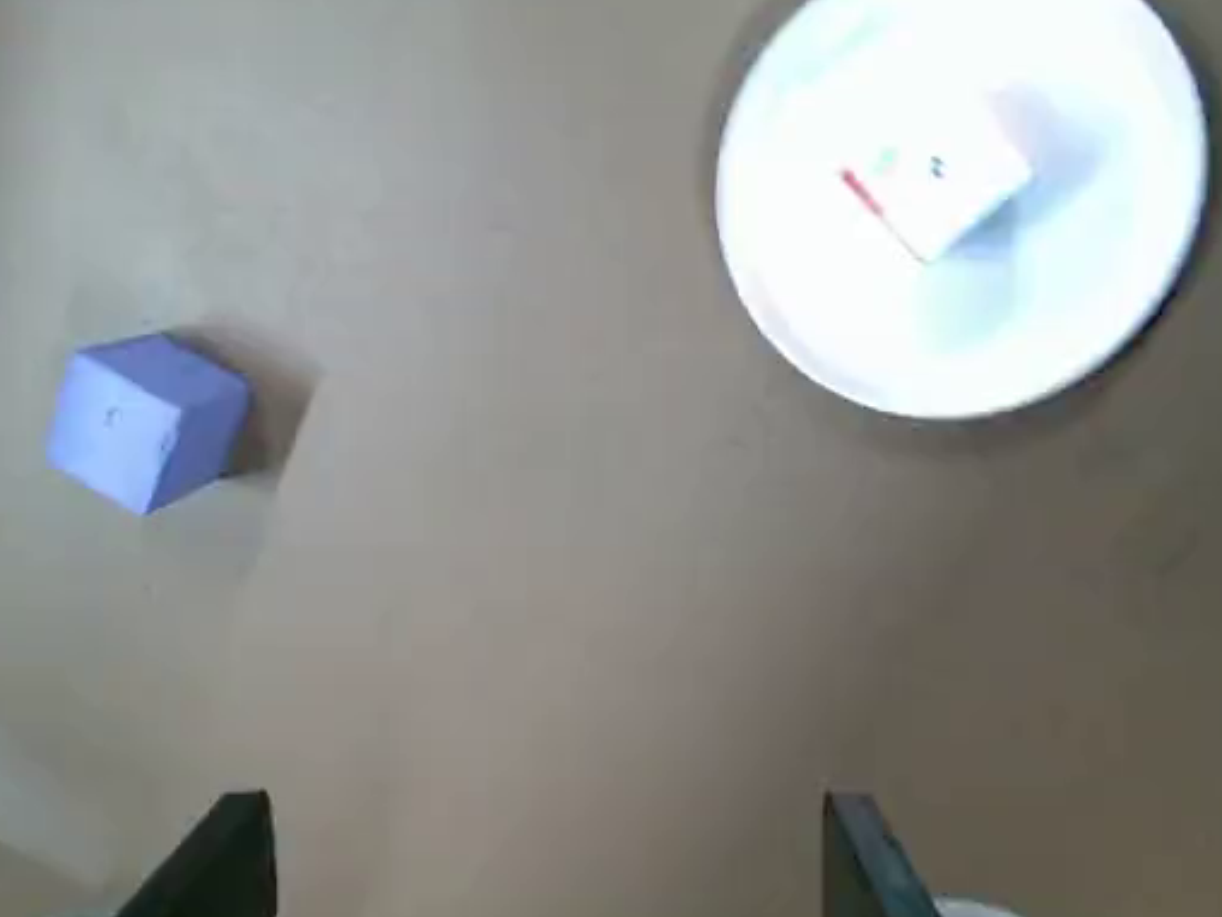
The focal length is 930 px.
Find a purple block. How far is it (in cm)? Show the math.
Location: (147, 419)
Edges: (65, 381), (227, 461)
Apparent span = √((227 - 65)² + (461 - 381)²) = 181 px
Real span ≈ 8.3 cm
Distance from the camera = focal length × real span / apparent span = 930 × 8.3 / 181 = 42.6 cm
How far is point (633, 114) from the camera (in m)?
0.407
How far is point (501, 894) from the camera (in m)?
0.538
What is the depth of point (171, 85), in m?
0.444
